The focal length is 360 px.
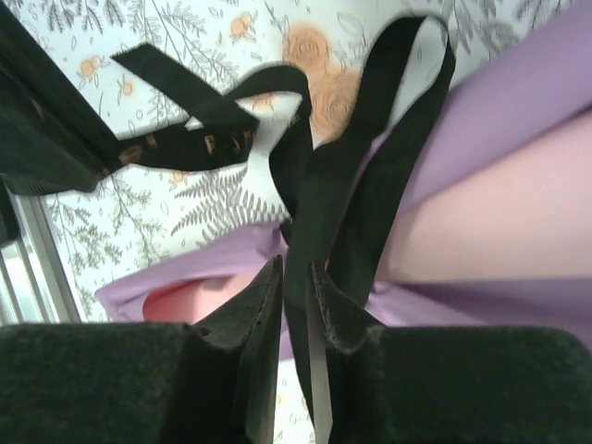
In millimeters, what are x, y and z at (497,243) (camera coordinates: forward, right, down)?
(155, 85, 10)

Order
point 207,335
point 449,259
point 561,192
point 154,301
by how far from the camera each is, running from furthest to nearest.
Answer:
point 154,301, point 449,259, point 561,192, point 207,335

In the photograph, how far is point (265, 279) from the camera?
4.55 inches

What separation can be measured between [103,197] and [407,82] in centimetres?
23.9

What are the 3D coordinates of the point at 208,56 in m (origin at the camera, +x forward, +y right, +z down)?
(0.251, -0.062, -0.114)

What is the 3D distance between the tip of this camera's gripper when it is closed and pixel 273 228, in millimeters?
68

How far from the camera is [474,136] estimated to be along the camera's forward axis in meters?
0.155

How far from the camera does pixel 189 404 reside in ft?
0.123

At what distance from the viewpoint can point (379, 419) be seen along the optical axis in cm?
3.6

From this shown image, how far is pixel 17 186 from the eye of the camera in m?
0.101

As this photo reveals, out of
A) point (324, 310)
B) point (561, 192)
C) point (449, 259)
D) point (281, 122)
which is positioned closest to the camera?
point (324, 310)

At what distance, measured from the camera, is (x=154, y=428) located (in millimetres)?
29

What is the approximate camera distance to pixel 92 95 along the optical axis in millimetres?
283

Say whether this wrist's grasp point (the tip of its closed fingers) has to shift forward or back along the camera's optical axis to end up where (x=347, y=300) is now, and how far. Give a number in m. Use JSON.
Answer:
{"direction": "back", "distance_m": 0.051}

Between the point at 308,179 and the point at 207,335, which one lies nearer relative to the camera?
the point at 207,335

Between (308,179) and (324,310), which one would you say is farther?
(308,179)

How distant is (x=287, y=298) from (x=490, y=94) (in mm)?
130

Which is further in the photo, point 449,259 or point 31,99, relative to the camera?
point 449,259

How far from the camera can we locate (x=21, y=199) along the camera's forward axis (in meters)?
0.314

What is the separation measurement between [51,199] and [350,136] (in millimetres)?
259

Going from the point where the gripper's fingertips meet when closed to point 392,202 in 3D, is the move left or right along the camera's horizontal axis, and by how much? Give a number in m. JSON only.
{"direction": "right", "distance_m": 0.046}

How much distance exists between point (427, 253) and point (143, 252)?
0.208 meters

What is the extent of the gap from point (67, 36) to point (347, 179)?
0.884 ft

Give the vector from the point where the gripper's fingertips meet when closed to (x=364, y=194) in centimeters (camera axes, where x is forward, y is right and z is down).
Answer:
(2.7, 3.4, -3.2)

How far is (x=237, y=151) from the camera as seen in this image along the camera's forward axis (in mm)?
203

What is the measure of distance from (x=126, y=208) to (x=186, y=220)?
0.179 feet

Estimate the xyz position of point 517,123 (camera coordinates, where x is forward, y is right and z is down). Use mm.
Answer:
(148, 90, -40)
